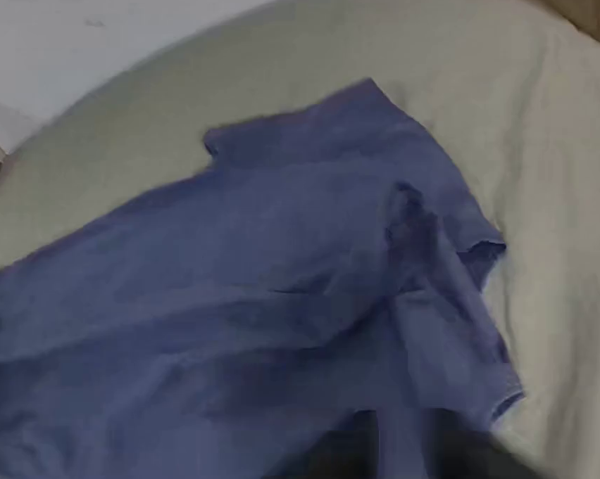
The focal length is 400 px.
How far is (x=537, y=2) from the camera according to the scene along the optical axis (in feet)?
1.442

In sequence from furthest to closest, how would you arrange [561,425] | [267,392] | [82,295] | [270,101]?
1. [270,101]
2. [82,295]
3. [267,392]
4. [561,425]

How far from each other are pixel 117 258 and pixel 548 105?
1.409 ft

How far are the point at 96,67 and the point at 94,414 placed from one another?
3.322 ft

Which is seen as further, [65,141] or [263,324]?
[65,141]

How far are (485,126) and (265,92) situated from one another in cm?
29.3

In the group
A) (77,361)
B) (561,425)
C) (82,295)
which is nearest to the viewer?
(561,425)

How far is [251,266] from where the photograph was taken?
0.933ft

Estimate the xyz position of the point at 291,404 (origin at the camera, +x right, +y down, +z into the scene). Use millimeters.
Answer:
(-8, 90, 210)

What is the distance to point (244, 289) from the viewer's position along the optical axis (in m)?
0.275

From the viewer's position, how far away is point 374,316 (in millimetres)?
216

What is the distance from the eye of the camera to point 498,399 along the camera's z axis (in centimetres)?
17.3

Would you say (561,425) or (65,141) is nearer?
(561,425)

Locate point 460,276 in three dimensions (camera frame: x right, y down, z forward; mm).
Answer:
(89, 21, 209)

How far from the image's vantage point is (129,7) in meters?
0.862

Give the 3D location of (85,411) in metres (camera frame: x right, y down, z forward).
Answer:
(-0.176, 0.130, 0.275)

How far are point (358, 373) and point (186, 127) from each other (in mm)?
429

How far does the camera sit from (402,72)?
409 mm

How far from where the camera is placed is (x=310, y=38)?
57.2 centimetres

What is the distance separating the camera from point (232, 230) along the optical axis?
1.048 ft

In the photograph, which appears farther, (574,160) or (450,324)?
(574,160)

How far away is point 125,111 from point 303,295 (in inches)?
24.88

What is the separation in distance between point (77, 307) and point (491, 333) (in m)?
0.365
